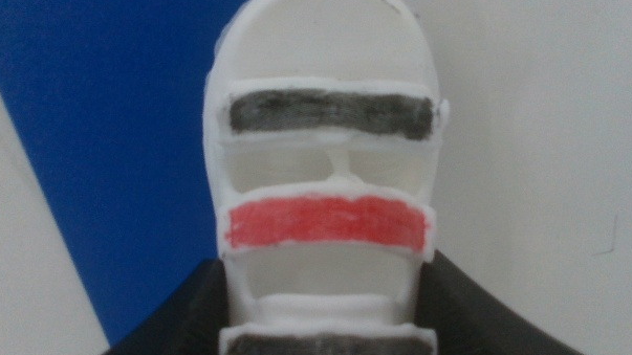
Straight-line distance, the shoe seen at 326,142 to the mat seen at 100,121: 77 millimetres.
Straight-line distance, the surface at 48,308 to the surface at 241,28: 118 millimetres.
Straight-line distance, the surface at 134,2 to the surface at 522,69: 118 millimetres.
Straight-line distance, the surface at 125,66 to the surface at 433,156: 95 millimetres.
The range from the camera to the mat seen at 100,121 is 134 millimetres.
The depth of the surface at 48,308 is 155 millimetres.
